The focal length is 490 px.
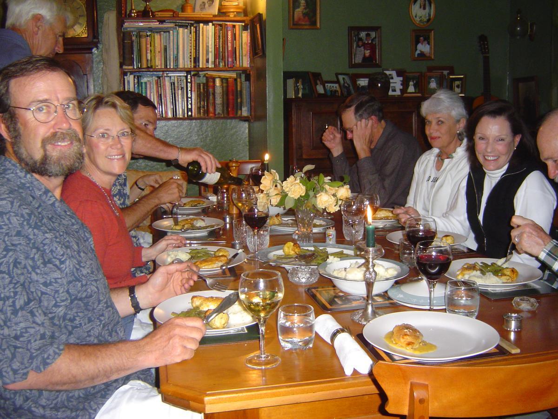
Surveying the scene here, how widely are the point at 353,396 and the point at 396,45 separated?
5092 millimetres

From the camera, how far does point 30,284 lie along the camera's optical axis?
1058 mm

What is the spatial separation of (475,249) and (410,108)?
8.93ft

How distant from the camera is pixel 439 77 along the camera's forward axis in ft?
17.9

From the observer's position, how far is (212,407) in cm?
92

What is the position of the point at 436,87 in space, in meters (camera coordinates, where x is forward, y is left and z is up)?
(5.47, -1.77, 1.37)

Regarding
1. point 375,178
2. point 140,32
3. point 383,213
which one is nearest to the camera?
point 383,213

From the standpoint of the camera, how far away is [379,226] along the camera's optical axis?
242 centimetres

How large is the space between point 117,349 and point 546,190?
1834 mm

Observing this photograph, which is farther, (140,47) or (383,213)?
(140,47)

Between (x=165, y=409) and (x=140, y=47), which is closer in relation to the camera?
(x=165, y=409)

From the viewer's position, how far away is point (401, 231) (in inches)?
89.8

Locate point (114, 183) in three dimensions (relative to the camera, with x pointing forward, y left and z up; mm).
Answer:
(2697, 909, 143)

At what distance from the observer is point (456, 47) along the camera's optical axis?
5594 mm

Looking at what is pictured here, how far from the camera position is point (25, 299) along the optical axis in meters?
1.01

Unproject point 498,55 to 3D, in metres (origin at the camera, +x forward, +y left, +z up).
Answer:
(5.76, -2.59, 1.82)

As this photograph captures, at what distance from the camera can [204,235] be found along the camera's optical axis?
2.34 meters

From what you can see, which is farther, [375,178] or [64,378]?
[375,178]

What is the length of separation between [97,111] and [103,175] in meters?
0.26

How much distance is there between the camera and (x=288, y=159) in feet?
15.7

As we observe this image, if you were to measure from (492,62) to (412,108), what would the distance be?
1670 millimetres

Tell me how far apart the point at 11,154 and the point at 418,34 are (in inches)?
200

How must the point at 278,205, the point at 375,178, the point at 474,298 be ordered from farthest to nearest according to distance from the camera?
the point at 375,178 > the point at 278,205 > the point at 474,298
